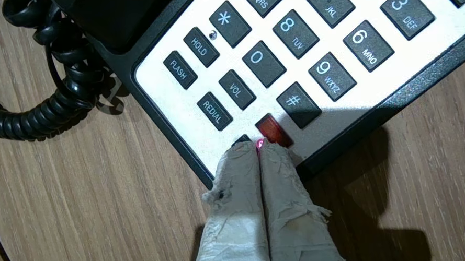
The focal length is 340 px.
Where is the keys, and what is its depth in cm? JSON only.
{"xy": [294, 36], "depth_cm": 11.9}
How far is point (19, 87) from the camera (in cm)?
19.1
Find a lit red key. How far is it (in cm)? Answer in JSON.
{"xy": [272, 130], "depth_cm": 12.9}
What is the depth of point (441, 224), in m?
0.152
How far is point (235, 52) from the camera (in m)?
0.128
